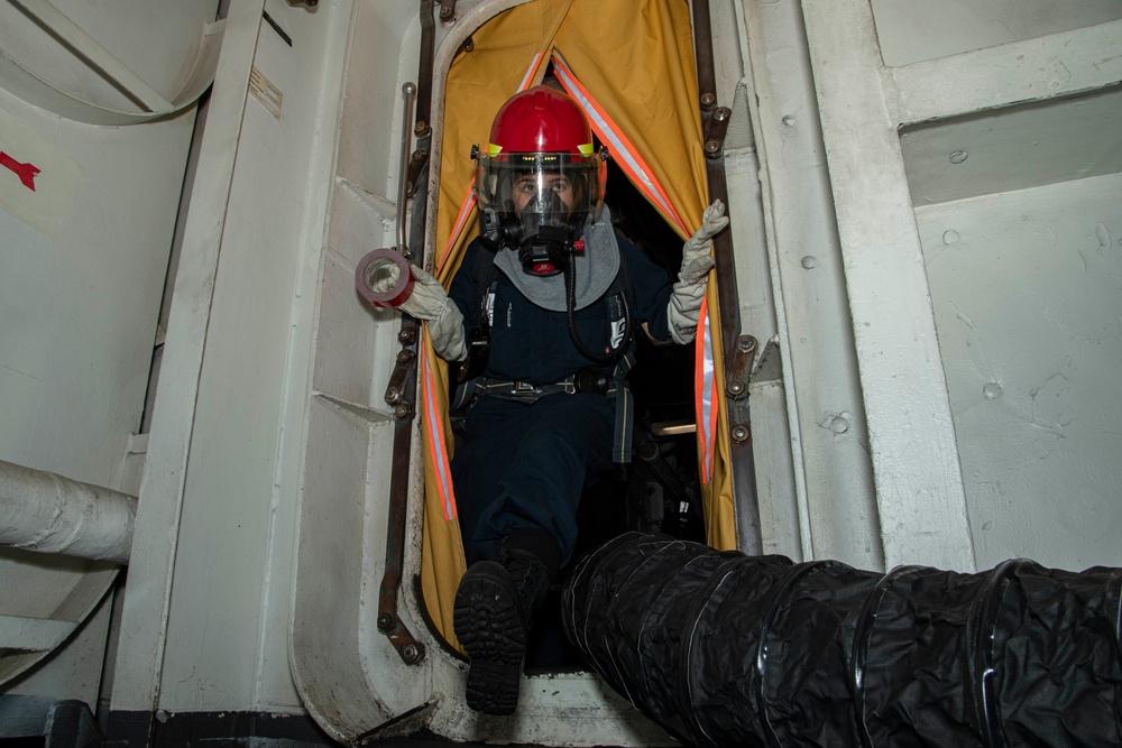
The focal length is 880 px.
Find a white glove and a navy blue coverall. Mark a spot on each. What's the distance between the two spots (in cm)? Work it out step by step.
White glove: at (695, 275), depth ≈ 154.5 cm
Navy blue coverall: at (550, 427), depth ≈ 157.6 cm
Difference across the image ≈ 37.1 cm
Depth difference = 157.6 - 154.5 = 3.1 cm
Distance = sqrt(difference across the image^2 + depth difference^2) = sqrt(37.1^2 + 3.1^2) = 37.2 cm
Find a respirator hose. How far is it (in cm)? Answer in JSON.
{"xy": [572, 320], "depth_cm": 171.2}
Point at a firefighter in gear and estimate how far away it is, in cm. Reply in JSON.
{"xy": [541, 368], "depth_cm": 177.3}
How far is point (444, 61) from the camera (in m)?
1.848
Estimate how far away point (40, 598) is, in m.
1.413
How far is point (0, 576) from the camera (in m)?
1.344
